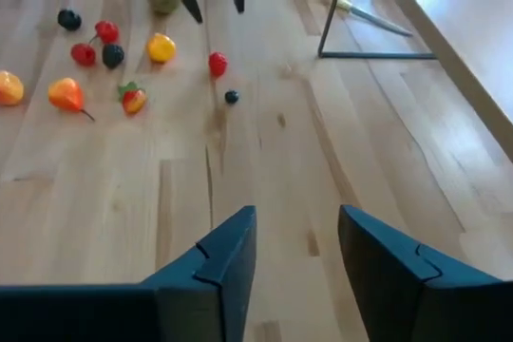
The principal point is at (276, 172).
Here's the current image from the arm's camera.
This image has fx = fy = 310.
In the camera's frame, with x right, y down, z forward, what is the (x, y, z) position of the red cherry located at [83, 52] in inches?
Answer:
(-8.5, -5.2, 13.6)
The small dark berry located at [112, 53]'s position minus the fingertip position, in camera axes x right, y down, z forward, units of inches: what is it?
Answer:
(-7.6, -5.9, 9.5)
